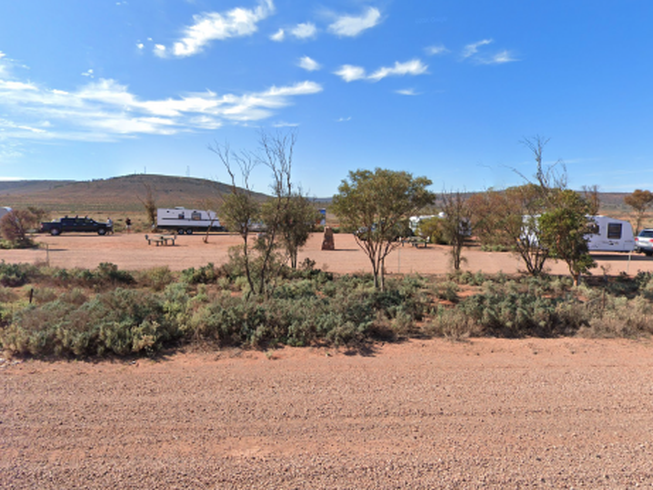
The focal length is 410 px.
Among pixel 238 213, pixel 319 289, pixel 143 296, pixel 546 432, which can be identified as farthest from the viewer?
pixel 319 289

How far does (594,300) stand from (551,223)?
297 centimetres

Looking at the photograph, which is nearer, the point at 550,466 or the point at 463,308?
the point at 550,466

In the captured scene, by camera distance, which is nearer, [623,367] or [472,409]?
[472,409]

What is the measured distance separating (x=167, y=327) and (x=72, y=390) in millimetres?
1880

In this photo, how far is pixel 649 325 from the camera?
7219 millimetres

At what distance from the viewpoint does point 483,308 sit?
7.55 m

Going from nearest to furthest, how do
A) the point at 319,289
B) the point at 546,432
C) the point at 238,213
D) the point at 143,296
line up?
1. the point at 546,432
2. the point at 143,296
3. the point at 238,213
4. the point at 319,289

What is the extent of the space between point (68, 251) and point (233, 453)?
22.3 metres

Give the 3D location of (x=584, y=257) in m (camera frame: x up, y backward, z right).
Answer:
(-0.32, -10.94, 6.86)

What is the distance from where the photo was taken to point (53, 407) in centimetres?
415

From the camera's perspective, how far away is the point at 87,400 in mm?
4313

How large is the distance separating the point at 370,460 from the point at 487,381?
2270 mm

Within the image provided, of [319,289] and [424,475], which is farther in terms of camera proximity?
[319,289]

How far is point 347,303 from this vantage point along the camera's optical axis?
24.6ft

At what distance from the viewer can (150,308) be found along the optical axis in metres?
7.00

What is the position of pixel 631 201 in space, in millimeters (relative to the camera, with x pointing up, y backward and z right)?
(5192, -49486, 36618)

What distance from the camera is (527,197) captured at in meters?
15.0

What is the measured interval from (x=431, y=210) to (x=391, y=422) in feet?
26.7

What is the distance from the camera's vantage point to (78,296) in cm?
876

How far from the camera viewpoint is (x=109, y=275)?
12.4 meters

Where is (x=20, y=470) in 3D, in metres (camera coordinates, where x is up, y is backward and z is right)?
(-1.76, -3.15, -2.38)

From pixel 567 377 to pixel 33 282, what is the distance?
44.3 feet
